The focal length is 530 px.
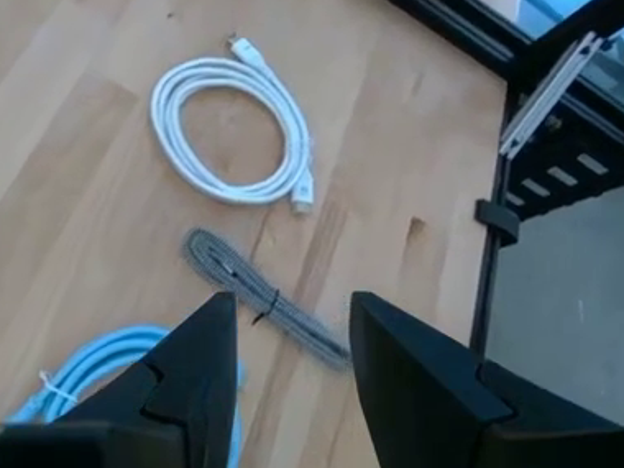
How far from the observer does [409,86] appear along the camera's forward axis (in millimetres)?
597

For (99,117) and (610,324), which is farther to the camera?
(610,324)

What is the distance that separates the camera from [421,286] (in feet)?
1.71

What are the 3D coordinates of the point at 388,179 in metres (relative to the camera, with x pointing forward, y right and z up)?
(0.540, 0.074, 0.054)

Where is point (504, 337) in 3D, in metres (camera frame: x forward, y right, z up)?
(1.759, 0.594, -0.321)

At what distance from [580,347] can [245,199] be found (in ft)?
5.93

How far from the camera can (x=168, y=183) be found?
421 millimetres

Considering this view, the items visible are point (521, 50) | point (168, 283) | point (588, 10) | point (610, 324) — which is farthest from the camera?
point (610, 324)

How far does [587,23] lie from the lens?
1.989ft

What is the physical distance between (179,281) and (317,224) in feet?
0.46

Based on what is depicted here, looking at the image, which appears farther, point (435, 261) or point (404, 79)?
point (404, 79)

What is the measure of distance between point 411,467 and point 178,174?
37.7 centimetres

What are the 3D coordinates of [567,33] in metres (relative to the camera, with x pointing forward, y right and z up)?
(0.623, 0.281, 0.224)

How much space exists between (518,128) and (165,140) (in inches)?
16.52

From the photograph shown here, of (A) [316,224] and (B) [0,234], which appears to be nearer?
(B) [0,234]

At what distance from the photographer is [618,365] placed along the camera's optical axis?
78.27 inches

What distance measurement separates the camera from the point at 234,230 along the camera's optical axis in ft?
1.44

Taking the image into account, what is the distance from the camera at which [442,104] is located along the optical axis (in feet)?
2.02

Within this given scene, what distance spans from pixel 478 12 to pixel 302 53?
0.27 metres

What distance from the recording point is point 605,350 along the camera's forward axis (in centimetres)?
197.9

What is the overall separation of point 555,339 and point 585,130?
4.311ft

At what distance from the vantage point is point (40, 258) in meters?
0.35

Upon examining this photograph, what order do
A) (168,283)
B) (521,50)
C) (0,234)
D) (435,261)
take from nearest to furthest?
(0,234) < (168,283) < (435,261) < (521,50)
